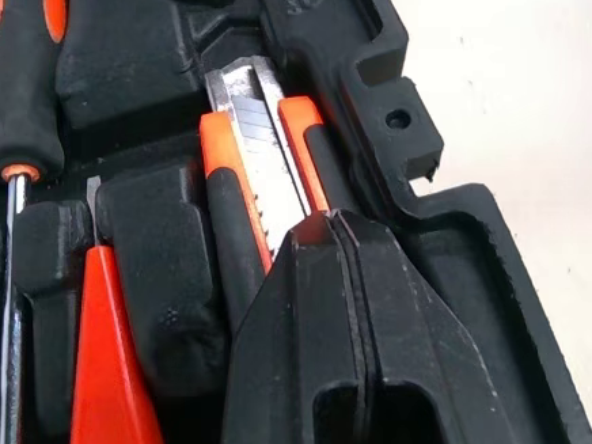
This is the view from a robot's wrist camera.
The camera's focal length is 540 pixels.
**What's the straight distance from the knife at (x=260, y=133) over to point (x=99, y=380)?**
~0.06 m

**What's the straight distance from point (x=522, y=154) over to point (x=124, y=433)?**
~0.11 m

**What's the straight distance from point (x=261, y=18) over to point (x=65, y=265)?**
~0.08 m

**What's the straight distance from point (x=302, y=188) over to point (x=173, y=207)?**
~0.03 m

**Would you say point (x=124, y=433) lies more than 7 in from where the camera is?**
No.

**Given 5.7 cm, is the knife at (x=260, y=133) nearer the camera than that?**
No.

